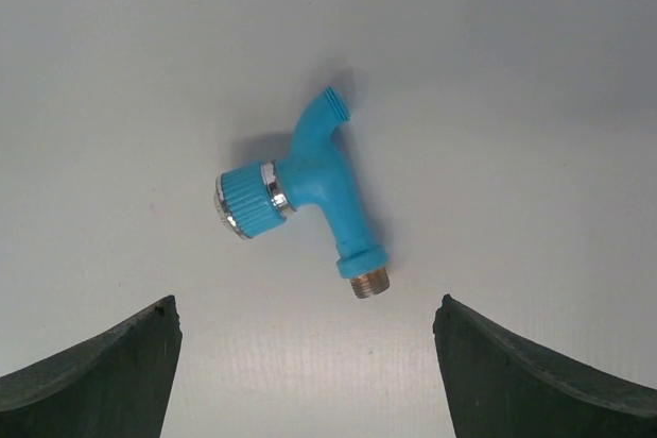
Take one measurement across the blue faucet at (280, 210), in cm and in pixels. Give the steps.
True size ≈ 7.0 cm
Endpoints: (226, 225), (355, 190)
Apparent size = √((355 − 226)² + (225 − 190)²) = 134 px
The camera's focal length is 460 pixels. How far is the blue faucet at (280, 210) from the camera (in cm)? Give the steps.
Depth = focal length × true size ÷ apparent size = 460 × 7.0 ÷ 134 = 24.0 cm
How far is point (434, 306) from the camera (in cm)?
25.9
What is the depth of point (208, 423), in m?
0.316
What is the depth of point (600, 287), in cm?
23.6
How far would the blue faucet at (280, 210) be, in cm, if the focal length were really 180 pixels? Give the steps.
Depth = focal length × true size ÷ apparent size = 180 × 7.0 ÷ 134 = 9.4 cm
